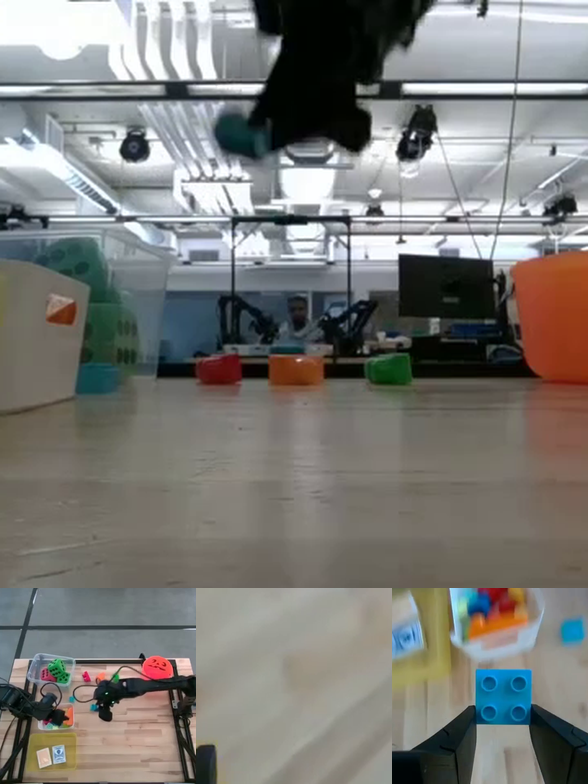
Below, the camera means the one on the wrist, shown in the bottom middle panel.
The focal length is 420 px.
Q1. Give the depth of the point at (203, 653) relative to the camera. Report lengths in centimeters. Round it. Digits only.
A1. 35

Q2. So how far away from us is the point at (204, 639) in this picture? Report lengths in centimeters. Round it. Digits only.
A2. 35

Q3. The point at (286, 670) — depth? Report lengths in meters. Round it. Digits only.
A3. 0.41

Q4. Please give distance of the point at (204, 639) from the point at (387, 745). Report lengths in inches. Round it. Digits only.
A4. 11

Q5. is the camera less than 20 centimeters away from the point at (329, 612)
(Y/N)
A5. N

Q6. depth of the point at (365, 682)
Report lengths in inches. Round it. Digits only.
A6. 19

